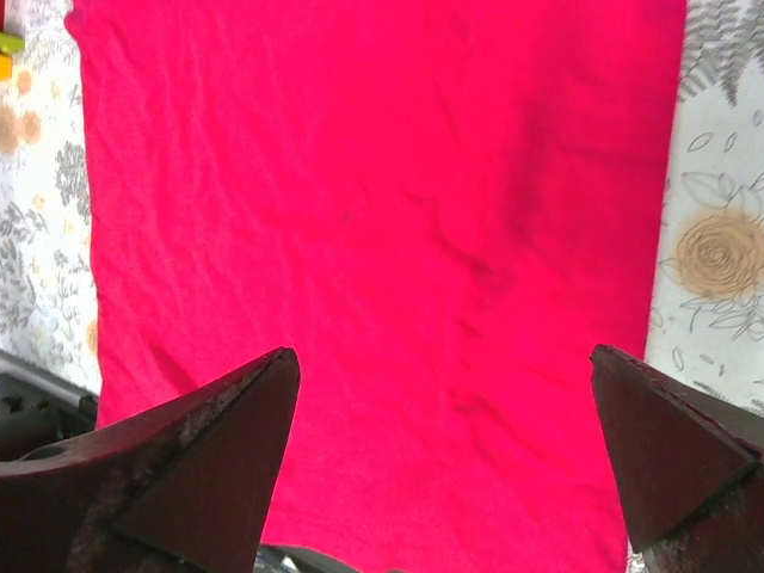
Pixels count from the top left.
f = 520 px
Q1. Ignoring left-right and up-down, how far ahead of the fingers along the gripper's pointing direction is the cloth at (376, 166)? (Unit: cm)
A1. 18.6 cm.

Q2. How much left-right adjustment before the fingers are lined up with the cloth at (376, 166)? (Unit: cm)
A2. Left by 4.3 cm.

